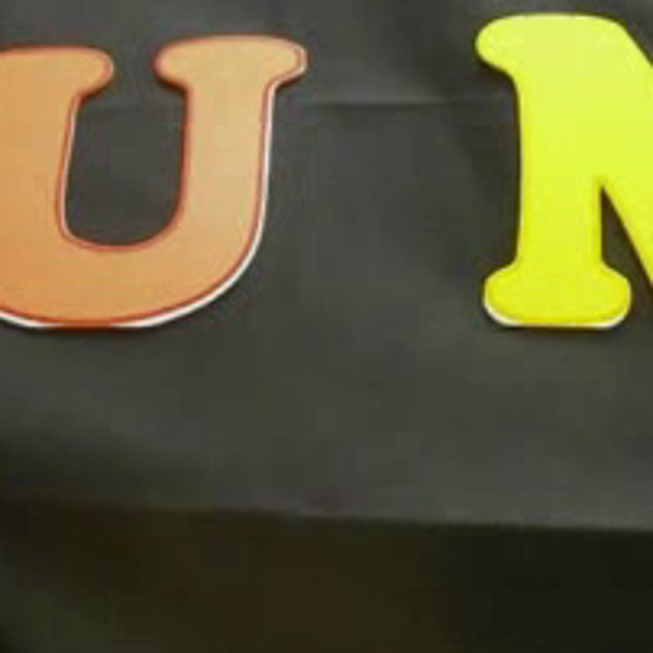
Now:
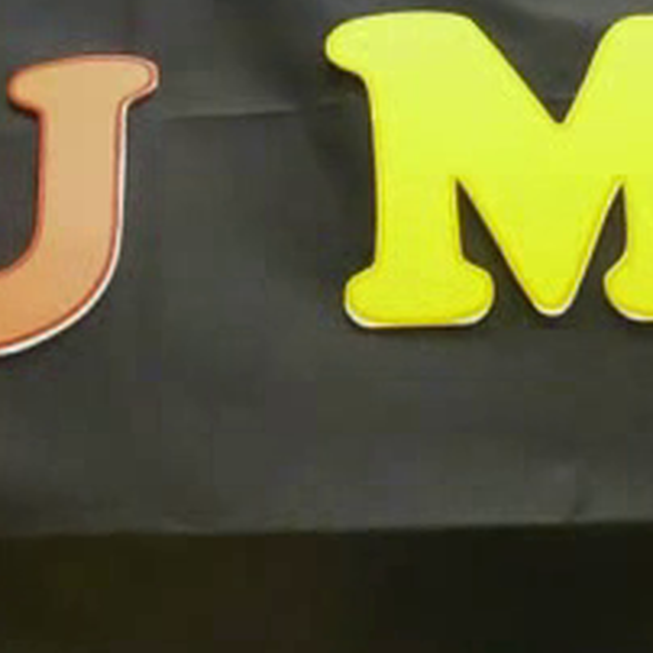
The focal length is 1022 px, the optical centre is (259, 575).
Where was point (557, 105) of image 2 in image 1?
out of view
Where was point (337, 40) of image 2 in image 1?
[488, 37]
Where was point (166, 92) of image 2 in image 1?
[313, 77]
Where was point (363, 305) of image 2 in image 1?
[502, 302]
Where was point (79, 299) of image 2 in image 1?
[218, 276]
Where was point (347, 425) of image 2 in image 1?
[479, 420]
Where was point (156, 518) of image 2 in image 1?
[285, 500]
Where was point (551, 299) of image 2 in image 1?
out of view
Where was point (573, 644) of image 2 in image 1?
out of view
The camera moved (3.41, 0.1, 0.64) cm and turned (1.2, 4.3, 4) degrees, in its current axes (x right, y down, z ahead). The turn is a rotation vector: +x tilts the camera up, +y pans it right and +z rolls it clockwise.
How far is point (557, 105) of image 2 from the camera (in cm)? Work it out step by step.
In image 1: out of view, so can't triangulate
Depth by eye ≈ 69.7 cm
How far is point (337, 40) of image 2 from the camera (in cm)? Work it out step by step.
In image 1: (488, 37)
Lens distortion: too large to triangulate
Depth by eye ≈ 70.9 cm
